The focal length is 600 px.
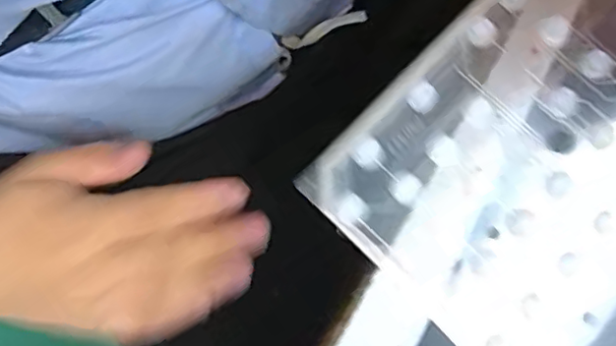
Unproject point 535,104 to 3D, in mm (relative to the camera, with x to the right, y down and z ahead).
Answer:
(83, -25, 212)

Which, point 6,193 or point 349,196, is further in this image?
point 6,193

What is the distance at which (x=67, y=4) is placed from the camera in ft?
0.948

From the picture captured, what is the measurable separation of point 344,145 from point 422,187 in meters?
0.031

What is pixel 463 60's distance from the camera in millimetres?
214

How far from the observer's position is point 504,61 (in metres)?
0.213

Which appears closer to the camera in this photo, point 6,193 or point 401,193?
point 401,193

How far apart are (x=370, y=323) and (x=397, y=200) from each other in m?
0.043

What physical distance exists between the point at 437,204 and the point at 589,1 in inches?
3.73

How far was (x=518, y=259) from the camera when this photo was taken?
0.205 metres

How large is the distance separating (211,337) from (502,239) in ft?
1.152

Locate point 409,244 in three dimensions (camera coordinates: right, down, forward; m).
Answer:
(0.036, 0.024, 0.209)

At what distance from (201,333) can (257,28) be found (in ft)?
0.917

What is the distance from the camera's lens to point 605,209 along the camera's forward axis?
8.12 inches

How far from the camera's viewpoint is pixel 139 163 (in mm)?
299

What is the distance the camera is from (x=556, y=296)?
205 millimetres

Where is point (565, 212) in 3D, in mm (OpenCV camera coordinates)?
(90, 13, 207)

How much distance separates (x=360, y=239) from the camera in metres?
0.209

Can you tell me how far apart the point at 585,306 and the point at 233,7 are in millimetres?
215

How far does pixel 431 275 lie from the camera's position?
20.7 cm
